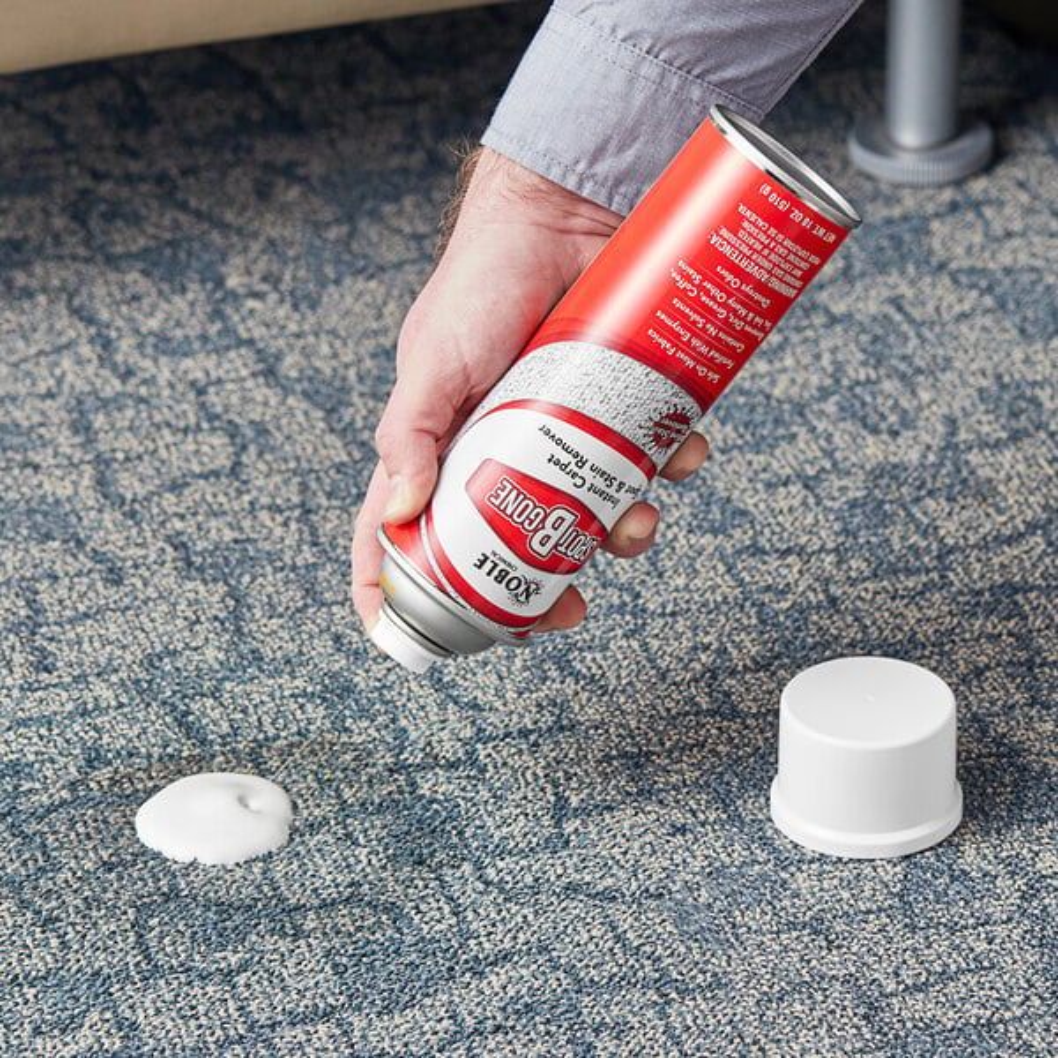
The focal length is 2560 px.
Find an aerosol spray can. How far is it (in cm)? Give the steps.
Location: (605, 388)
Opposite edges: (399, 658), (790, 156)
Size in pixels = √((790 - 399)² + (658 - 156)²) = 636 px
Physical size ≈ 21.8 cm
Distance = focal length × physical size / size in pixels = 2560 × 21.8 / 636 = 87.7 cm
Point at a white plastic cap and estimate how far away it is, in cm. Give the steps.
Location: (866, 759)
Opposite edges: (866, 857), (868, 658)
Size in pixels = √((868 - 866)² + (857 - 658)²) = 199 px
Physical size ≈ 7.2 cm
Distance = focal length × physical size / size in pixels = 2560 × 7.2 / 199 = 92.6 cm
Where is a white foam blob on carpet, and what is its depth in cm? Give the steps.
Location: (216, 819)
Opposite edges: (136, 824), (291, 813)
Size in pixels = √((291 - 136)² + (824 - 813)²) = 155 px
Physical size ≈ 5.8 cm
Distance = focal length × physical size / size in pixels = 2560 × 5.8 / 155 = 95.8 cm
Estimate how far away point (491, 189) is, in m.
0.978
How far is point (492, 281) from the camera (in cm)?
96.0
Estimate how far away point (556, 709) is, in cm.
100.1
